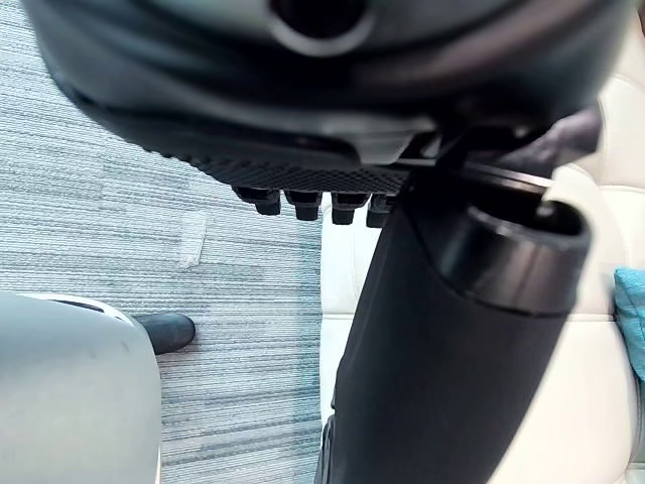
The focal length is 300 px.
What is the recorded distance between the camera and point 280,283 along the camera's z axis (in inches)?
25.01

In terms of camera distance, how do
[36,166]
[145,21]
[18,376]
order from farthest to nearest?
[36,166], [18,376], [145,21]

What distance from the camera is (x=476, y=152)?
49 mm

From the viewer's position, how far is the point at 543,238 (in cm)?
4.4

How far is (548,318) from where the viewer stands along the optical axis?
0.05 meters

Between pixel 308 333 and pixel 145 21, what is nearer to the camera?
pixel 145 21

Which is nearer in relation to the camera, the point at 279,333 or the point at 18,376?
the point at 18,376

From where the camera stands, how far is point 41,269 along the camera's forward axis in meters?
0.50

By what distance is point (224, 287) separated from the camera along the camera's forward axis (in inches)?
23.34

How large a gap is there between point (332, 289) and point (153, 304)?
345 millimetres

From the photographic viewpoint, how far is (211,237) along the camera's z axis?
592mm

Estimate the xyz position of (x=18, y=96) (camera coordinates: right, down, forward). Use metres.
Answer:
(-0.548, -0.281, 0.500)

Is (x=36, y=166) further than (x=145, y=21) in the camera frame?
Yes

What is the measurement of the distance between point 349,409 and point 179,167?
636 millimetres

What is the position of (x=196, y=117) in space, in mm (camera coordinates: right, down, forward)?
(-22, -22, 47)

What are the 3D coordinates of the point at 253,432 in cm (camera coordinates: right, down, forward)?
(-16.3, 34.2, 59.3)

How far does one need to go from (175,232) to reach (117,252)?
0.10 m

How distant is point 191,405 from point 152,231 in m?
0.33

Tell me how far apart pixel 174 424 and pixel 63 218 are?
40.9 cm

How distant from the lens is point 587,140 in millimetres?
49

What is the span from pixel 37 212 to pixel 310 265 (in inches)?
19.12

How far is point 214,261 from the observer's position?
590 mm

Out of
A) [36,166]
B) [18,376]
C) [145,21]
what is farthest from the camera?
[36,166]
